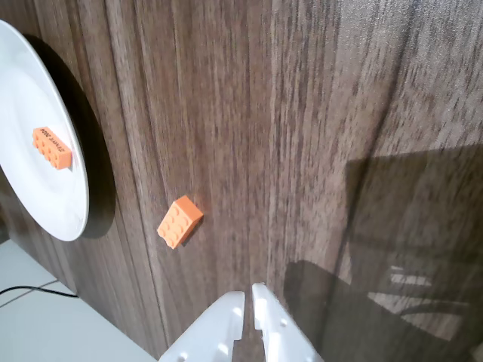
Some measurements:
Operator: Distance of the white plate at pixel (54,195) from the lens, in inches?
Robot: 10.7 in
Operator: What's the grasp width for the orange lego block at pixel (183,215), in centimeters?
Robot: 1.9 cm
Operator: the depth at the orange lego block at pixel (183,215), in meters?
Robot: 0.158 m
